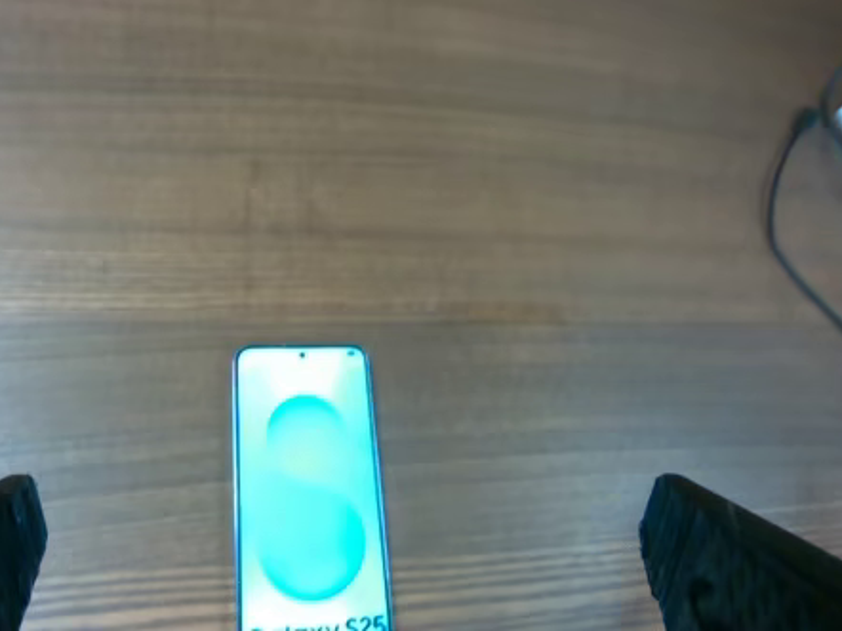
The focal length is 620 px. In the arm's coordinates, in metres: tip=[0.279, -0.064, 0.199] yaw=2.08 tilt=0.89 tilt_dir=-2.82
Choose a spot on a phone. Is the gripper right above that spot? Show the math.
Phone: at (305, 460)
Spot straight below the gripper: (242, 542)
Offset right in the picture: about 0.028 m
Offset up in the picture: about 0.038 m
Picture right, in the arm's axes = (cos(yaw), sin(yaw)) = (cos(2.08), sin(2.08)) = (-0.487, 0.873)
Picture up, in the arm's axes = (-sin(yaw), cos(yaw)) = (-0.873, -0.487)
Move = offset right * picture right + offset up * picture up = 0.028 * (-0.487, 0.873) + 0.038 * (-0.873, -0.487) = (-0.047, 0.006) m
Goal = tip + move = (0.279, -0.064) + (-0.047, 0.006) = (0.232, -0.058) m
Distance to move = sqrt((-0.047)^2 + 0.006^2) = 0.047 m
Lined up (within 0.02 m)? 0.047 >= 0.02, so no
